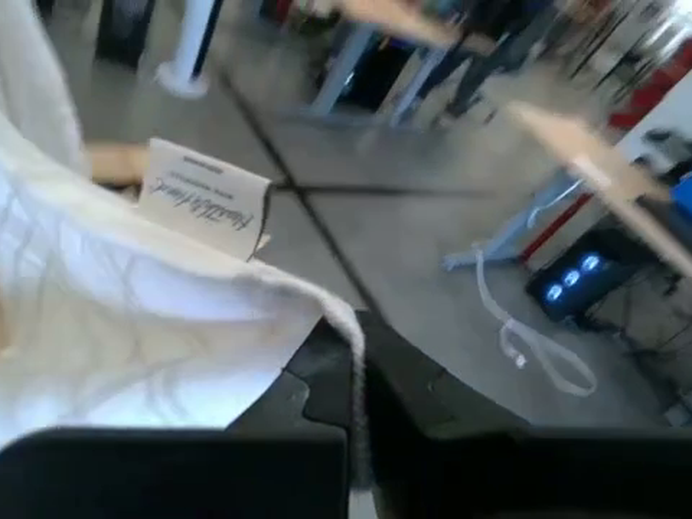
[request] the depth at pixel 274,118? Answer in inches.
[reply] 108.6 inches
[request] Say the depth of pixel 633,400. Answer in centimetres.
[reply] 260.0 centimetres
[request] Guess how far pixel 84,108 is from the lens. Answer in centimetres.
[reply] 199.0 centimetres
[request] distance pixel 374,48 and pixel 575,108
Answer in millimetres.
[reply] 2871 millimetres
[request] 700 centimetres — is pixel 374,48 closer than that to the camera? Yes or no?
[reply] yes
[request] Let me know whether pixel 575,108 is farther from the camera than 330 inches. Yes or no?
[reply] no
